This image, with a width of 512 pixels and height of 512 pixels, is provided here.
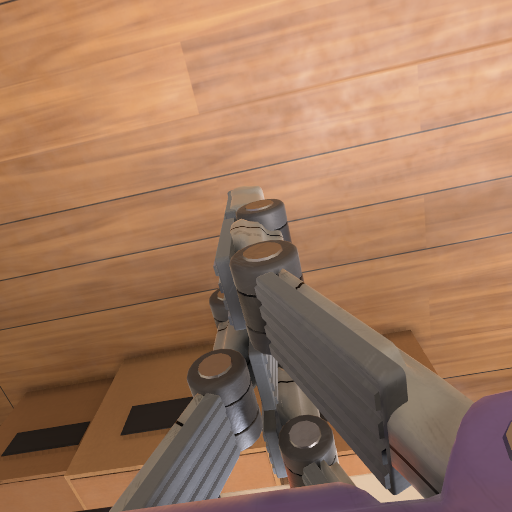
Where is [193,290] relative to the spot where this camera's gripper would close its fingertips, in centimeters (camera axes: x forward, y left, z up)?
(85.1, 16.5, -7.7)

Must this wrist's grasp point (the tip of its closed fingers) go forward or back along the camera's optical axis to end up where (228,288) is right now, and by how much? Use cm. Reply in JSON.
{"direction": "back", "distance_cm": 5.8}

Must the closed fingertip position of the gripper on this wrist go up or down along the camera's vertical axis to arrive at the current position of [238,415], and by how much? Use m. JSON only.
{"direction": "down", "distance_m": 0.025}

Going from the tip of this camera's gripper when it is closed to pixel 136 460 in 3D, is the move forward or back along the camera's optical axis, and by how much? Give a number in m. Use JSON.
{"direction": "forward", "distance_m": 0.609}

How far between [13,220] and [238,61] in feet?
2.13

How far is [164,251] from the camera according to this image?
0.95 m

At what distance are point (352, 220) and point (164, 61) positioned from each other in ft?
1.77

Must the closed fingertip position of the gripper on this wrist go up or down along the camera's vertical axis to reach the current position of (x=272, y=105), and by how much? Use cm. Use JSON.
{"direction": "up", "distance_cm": 33.4}

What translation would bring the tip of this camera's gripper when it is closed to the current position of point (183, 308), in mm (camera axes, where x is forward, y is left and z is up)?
(873, 195, -127)

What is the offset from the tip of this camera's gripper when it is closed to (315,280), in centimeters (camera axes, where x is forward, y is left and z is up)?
(83.3, -15.1, -4.9)

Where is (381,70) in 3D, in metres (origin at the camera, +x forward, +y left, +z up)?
(0.785, -0.258, 0.381)

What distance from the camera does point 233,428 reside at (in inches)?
3.61

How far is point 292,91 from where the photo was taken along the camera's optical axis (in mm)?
804

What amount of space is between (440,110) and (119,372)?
1.01 m

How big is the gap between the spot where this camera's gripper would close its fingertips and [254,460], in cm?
69.3

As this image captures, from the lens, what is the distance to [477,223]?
912 millimetres

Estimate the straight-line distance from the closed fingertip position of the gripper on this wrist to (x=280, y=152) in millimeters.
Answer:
750

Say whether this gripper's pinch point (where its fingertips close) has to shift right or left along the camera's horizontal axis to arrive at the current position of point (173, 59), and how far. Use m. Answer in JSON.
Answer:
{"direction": "left", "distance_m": 0.171}

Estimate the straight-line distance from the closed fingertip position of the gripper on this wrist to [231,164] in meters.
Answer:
0.76

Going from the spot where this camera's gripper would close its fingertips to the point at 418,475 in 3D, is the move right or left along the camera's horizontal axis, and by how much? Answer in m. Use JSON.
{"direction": "right", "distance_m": 0.016}
